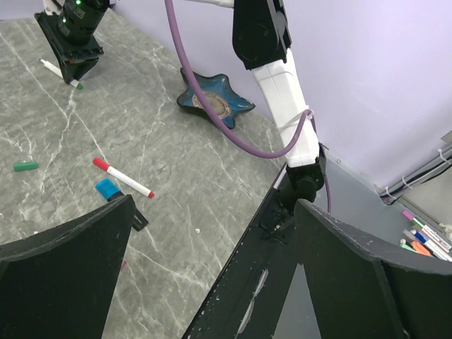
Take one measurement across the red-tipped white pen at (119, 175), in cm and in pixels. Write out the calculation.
Actual span: about 12.3 cm
Edges: (93, 159), (152, 196)
Apparent span = sqrt((152 - 93)^2 + (196 - 159)^2) = 70 px
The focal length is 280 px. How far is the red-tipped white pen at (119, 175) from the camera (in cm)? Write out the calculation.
Depth = focal length * actual span / apparent span = 280 * 12.3 / 70 = 49.2 cm
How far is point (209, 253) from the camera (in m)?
0.47
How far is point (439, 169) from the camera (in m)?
0.67
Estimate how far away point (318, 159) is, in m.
0.48
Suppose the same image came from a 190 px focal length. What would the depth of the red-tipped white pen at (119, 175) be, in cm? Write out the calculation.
Depth = focal length * actual span / apparent span = 190 * 12.3 / 70 = 33.4 cm
